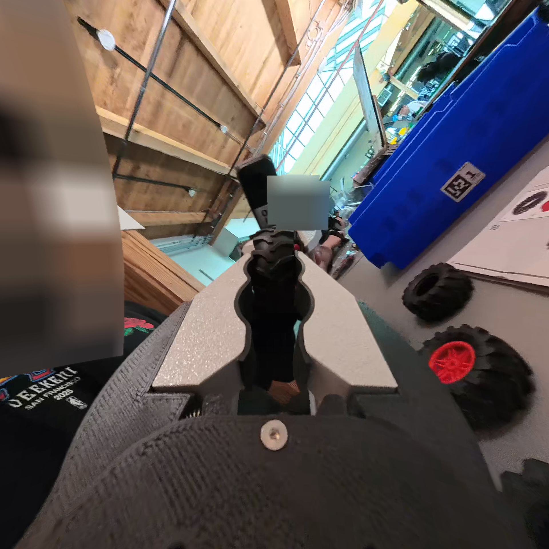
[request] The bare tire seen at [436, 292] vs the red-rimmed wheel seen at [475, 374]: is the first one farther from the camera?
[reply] yep
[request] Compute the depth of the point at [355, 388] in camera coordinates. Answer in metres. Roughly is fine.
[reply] approx. 0.06 m
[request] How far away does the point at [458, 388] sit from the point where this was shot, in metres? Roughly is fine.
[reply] approx. 0.12 m
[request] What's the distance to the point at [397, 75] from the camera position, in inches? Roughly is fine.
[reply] approx. 187 in
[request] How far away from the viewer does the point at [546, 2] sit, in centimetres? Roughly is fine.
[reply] approx. 213 cm
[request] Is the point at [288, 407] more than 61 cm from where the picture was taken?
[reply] nope
